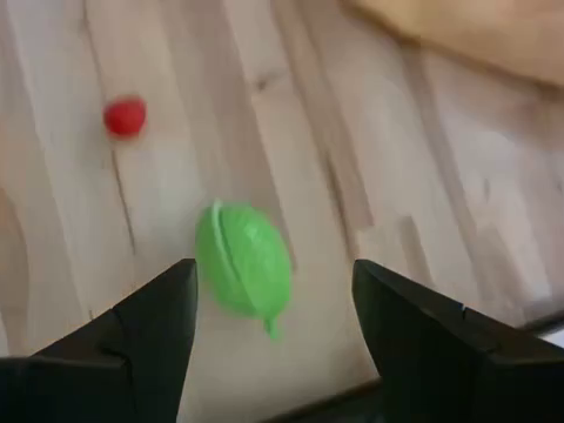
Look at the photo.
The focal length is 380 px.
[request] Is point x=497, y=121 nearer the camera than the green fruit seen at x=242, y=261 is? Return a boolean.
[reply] False
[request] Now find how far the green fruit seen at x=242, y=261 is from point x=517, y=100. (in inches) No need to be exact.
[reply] 9in
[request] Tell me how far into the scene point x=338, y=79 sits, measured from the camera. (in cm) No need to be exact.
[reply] 27cm
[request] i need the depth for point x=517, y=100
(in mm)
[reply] 294mm
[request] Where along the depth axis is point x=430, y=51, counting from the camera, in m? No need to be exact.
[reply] 0.28m
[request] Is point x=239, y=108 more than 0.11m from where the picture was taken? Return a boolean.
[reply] True
